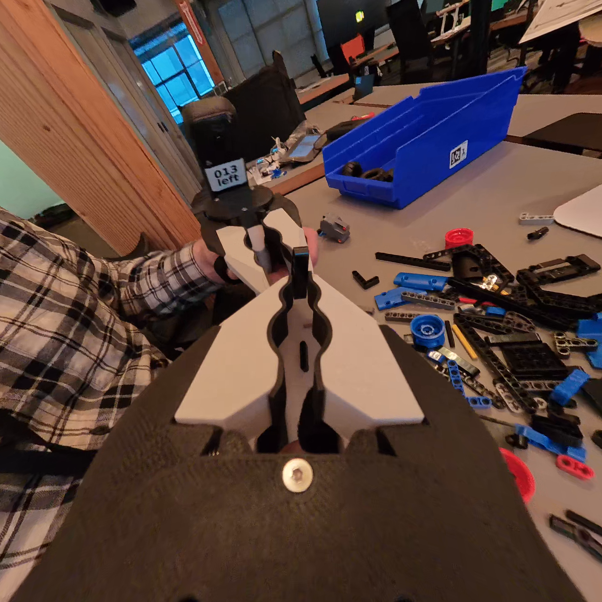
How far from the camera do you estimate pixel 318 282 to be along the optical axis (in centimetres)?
12.2

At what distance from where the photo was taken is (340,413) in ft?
0.229

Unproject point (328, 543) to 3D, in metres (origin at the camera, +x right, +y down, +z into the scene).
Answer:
(0.004, 0.040, 0.041)

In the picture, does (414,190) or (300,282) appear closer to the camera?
(300,282)

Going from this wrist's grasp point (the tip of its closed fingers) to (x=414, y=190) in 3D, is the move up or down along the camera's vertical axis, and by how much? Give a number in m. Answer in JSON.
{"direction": "up", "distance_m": 0.173}

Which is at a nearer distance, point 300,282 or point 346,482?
point 346,482

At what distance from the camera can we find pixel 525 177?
378 mm

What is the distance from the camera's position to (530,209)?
1.083 feet

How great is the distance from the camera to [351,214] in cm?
50.0

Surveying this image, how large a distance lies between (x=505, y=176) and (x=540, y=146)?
0.125 metres

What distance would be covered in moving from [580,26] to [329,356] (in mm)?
405

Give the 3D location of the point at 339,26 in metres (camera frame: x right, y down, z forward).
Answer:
(0.722, -5.113, 4.710)

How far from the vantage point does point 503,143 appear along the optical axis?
1.538ft

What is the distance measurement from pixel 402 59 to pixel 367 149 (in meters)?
2.508

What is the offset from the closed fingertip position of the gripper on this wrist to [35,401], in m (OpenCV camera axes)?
(-0.220, 0.098, 0.056)

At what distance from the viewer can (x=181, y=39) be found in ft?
15.341

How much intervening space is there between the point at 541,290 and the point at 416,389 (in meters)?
0.258

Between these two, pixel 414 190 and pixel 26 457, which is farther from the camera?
pixel 414 190

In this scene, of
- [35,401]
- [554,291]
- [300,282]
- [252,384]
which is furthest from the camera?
[554,291]

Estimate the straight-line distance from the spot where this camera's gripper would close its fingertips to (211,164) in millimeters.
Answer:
170

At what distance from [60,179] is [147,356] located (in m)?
0.504

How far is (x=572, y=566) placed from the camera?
13.7cm

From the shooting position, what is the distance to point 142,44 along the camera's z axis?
4.530m

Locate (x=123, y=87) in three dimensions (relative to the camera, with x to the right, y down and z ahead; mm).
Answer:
(-2572, -3088, 3651)

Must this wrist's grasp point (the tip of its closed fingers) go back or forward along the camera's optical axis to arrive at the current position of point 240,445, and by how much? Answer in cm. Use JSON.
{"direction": "back", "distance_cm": 9.5}

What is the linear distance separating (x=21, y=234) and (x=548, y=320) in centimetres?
51.4

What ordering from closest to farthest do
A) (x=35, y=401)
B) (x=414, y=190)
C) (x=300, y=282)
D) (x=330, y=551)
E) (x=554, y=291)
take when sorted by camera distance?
(x=330, y=551)
(x=300, y=282)
(x=35, y=401)
(x=554, y=291)
(x=414, y=190)
